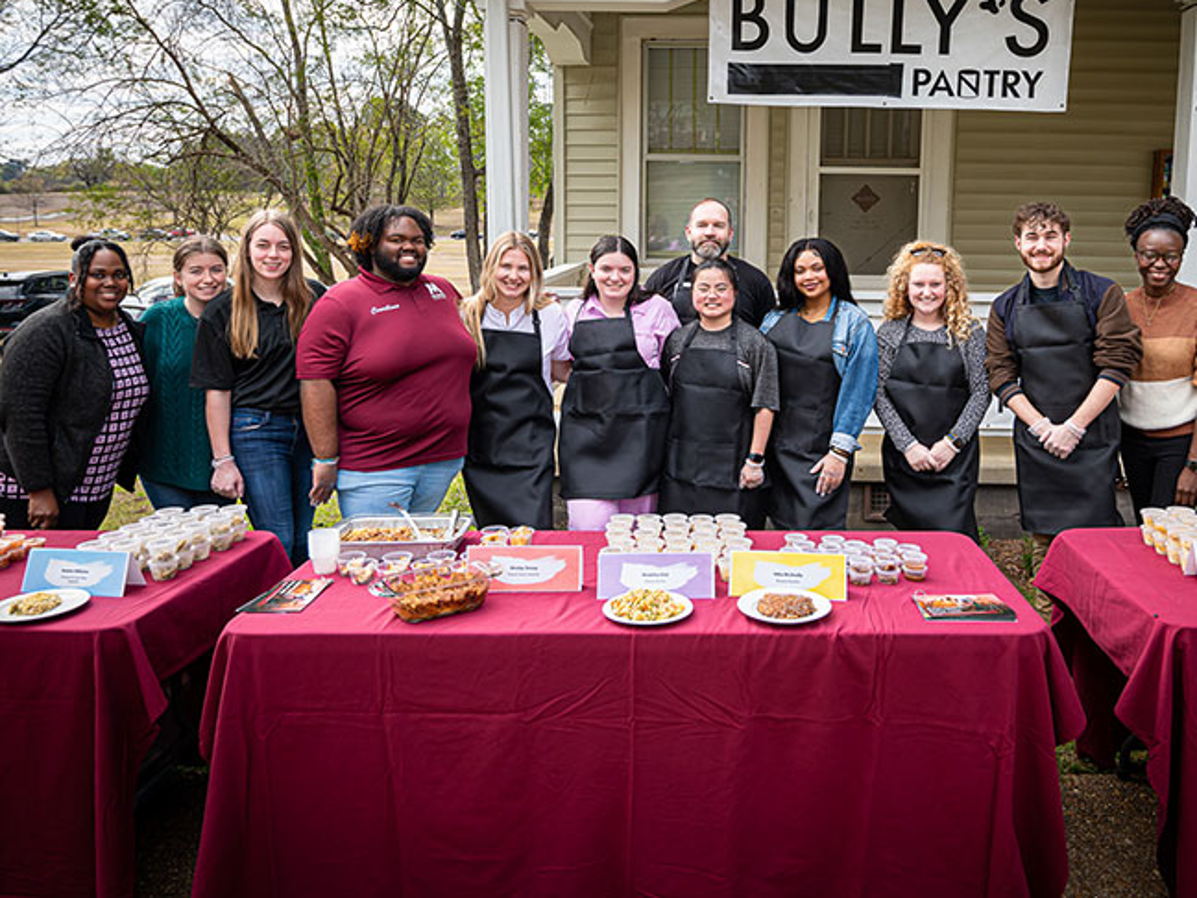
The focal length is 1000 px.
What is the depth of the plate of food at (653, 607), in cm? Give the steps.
Edge pixels: (602, 607), (693, 607)
True size ≈ 23.9 cm
Apparent size = 693 - 602 = 91 px
Distance = focal length × true size / apparent size = 1000 × 23.9 / 91 = 262.6 cm
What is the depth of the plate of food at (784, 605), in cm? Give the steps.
Edge pixels: (737, 607), (832, 607)
True size ≈ 25.1 cm
Apparent size = 832 - 737 = 95 px
Distance = focal length × true size / apparent size = 1000 × 25.1 / 95 = 264.2 cm
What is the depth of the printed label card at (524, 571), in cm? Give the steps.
Edge pixels: (466, 561), (583, 561)
True size ≈ 33.1 cm
Apparent size = 583 - 466 = 117 px
Distance = focal length × true size / apparent size = 1000 × 33.1 / 117 = 282.9 cm
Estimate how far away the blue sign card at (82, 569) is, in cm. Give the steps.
Edge pixels: (24, 571), (143, 579)
True size ≈ 32.9 cm
Apparent size = √((143 - 24)² + (579 - 571)²) = 119 px
Distance = focal length × true size / apparent size = 1000 × 32.9 / 119 = 276.5 cm
